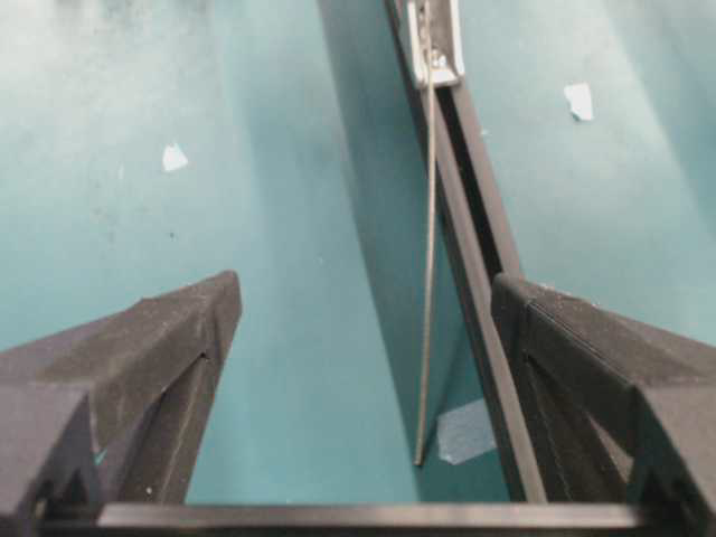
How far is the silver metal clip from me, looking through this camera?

27.3 centimeters.

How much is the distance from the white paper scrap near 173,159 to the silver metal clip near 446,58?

12.1 centimeters.

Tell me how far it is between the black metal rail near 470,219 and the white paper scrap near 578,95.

10.6 centimeters.

